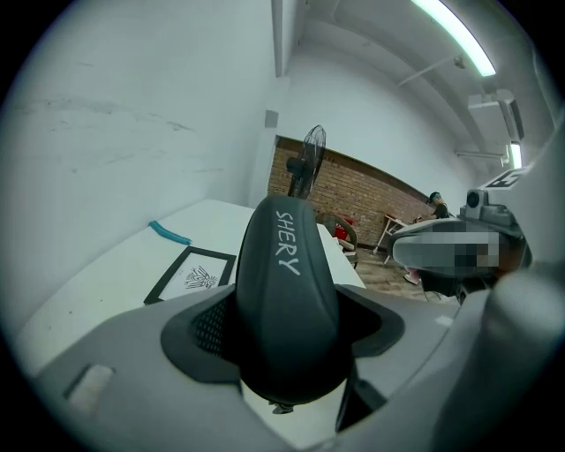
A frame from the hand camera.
(1) From the camera, how far is the spot at pixel (250, 116)? Give it in inches. Number only.
Solution: 32.2
(2) camera to the spot at pixel (256, 123) distance pls
Give it in inches. Number only.
Solution: 40.0
(3) For the log: distance between the spot at pixel (360, 123) and the black case at (287, 300)? Give it in inches. Number only.
Solution: 83.5
